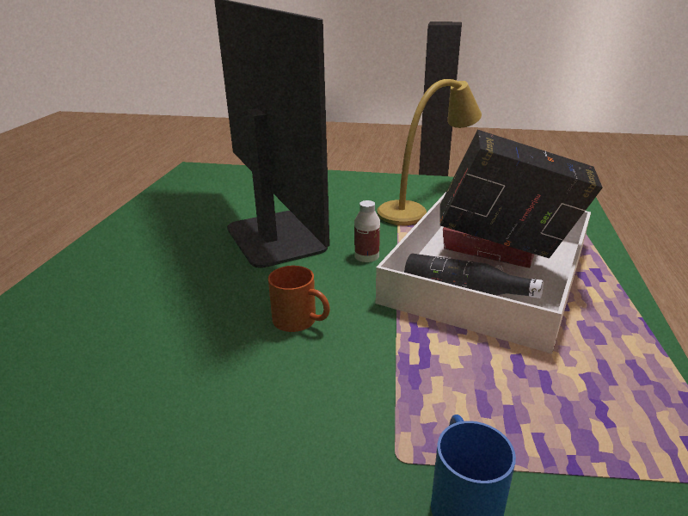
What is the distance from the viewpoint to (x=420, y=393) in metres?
0.736

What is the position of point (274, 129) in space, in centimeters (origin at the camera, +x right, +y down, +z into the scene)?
(-12.9, -24.0, 97.5)

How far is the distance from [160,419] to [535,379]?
0.528 metres

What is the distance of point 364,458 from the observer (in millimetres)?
643

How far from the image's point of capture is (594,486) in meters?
0.605

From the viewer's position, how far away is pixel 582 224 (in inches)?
42.84

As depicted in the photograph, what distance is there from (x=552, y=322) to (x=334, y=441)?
37.1 cm

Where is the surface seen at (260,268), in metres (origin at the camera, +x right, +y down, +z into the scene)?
(-0.167, 0.021, 1.043)

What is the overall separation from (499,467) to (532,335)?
0.951ft

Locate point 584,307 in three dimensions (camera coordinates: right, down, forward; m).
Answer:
(0.419, 0.086, 0.911)

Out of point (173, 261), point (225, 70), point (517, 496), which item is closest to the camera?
point (517, 496)

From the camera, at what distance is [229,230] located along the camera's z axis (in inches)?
46.26

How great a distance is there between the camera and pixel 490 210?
0.913 metres

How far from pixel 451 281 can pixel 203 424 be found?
1.515ft

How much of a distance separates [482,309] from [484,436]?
292mm

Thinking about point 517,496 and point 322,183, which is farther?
point 322,183

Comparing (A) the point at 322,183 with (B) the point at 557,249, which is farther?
(B) the point at 557,249

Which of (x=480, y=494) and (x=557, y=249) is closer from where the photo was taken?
(x=480, y=494)

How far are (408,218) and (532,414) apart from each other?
586mm

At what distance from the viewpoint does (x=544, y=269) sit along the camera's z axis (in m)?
1.017

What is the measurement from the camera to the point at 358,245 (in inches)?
41.35

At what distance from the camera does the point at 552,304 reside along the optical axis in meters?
0.916

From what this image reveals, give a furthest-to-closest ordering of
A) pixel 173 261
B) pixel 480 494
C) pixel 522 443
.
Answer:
1. pixel 173 261
2. pixel 522 443
3. pixel 480 494
